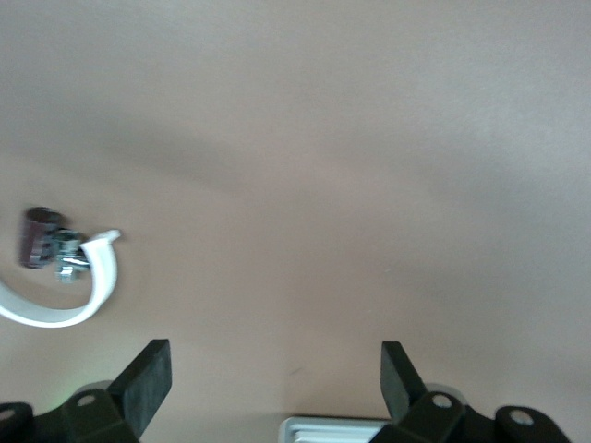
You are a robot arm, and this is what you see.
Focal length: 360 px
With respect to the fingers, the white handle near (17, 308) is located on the left.
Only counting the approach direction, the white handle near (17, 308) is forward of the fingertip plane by 24.1 cm.
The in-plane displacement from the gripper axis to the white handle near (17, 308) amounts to 31.5 cm left and 5.5 cm down.
